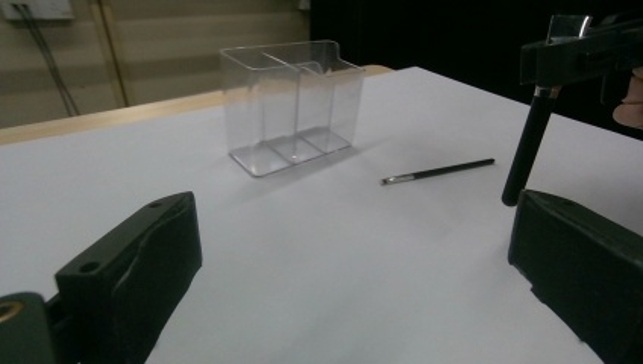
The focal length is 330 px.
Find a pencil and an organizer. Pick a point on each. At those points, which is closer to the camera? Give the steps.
Pencil: pixel (414, 176), depth ≈ 32.3 cm
Organizer: pixel (291, 84), depth ≈ 26.9 cm
Compare the depths: 26.9 < 32.3
Closer: organizer
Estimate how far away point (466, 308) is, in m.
0.21
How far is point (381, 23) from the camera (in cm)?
121.9
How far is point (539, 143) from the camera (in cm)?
20.2
